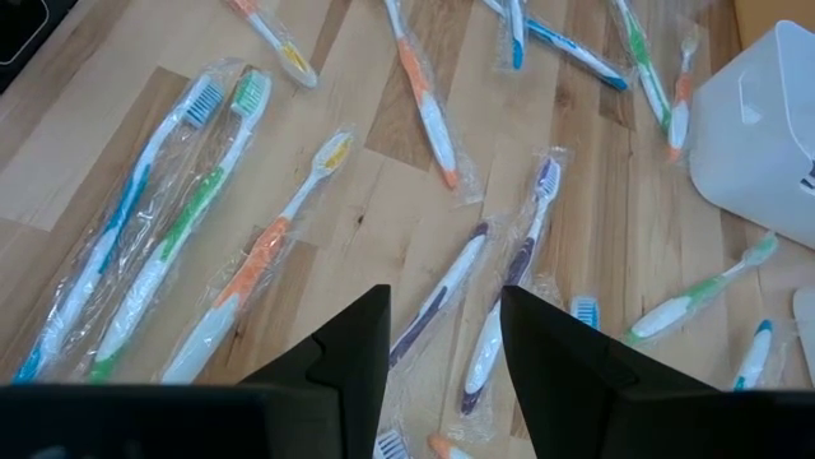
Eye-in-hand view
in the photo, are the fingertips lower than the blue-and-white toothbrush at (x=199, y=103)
yes
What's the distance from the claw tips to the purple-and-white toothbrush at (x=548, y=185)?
8.4 inches
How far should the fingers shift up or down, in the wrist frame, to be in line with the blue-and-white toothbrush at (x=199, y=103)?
1.6 inches up
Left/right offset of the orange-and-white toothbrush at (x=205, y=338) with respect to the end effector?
4.3 inches left
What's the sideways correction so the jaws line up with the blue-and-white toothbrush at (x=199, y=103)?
5.2 inches left
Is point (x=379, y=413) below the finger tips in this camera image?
yes
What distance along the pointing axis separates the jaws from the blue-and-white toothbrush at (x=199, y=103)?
6.0 inches
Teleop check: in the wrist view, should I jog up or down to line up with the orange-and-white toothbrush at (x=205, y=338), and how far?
2.5 inches down
